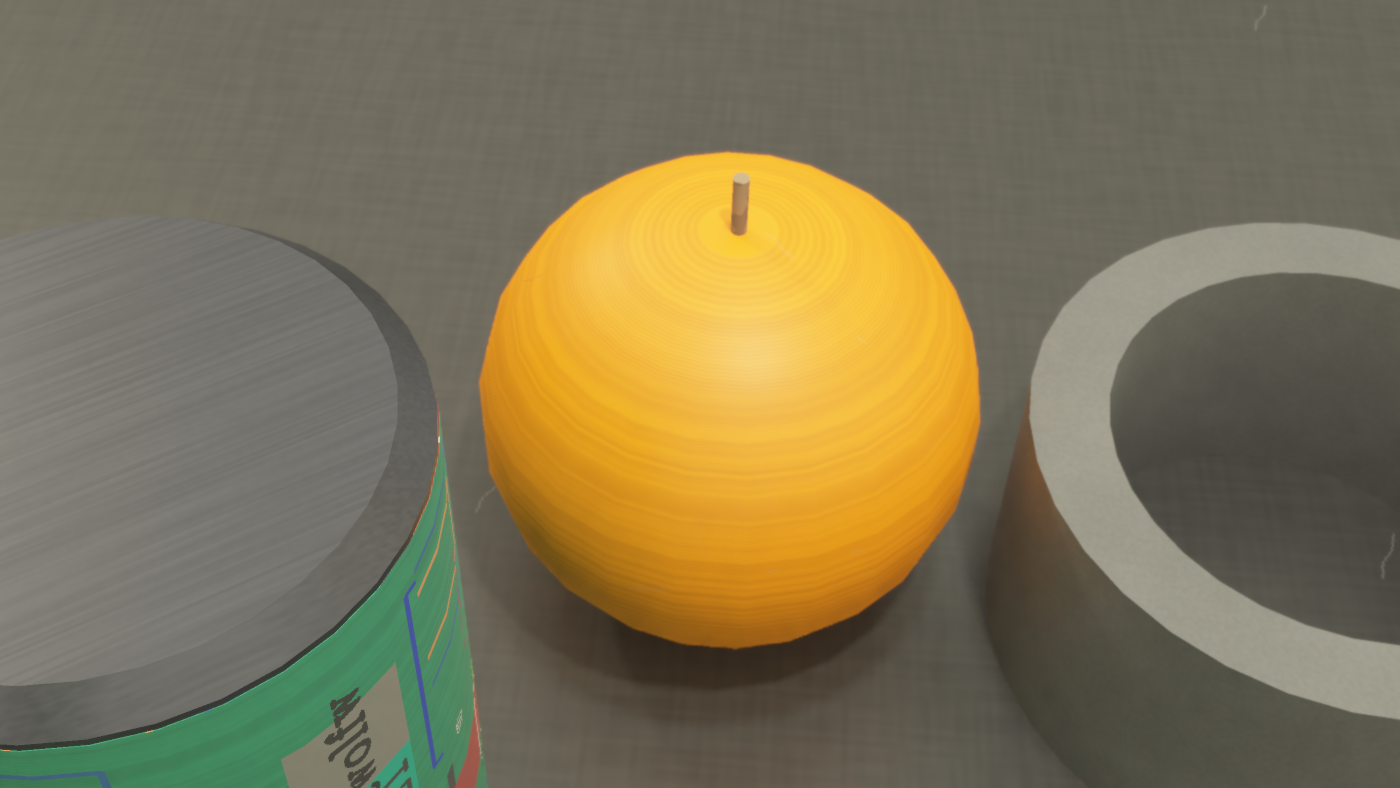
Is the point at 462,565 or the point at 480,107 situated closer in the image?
the point at 462,565

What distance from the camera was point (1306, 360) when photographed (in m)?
0.314

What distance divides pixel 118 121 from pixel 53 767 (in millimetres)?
252

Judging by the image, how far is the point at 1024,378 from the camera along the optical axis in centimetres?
34.6

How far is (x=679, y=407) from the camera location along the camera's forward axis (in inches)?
9.88

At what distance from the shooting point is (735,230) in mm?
261

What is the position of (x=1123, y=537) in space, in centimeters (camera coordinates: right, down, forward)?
(6.3, 2.1, 26.0)

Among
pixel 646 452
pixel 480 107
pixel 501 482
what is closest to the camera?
pixel 646 452

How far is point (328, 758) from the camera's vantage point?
189mm

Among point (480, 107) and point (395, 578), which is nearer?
point (395, 578)

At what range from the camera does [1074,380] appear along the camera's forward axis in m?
0.281

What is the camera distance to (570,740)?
0.289 meters

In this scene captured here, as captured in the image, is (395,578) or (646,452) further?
(646,452)

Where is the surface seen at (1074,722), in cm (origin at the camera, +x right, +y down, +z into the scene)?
(6.0, 5.2, 28.0)

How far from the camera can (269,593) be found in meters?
0.174

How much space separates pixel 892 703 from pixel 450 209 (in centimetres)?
14.9

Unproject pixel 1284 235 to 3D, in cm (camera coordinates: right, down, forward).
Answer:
(10.1, -2.8, 30.5)

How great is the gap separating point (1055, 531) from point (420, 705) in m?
0.107

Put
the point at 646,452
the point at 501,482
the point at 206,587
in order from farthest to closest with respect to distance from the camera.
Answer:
1. the point at 501,482
2. the point at 646,452
3. the point at 206,587

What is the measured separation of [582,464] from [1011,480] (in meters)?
0.077

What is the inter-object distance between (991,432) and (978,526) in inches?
0.92

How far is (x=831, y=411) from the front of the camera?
25.3cm

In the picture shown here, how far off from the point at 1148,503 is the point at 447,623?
0.165 meters
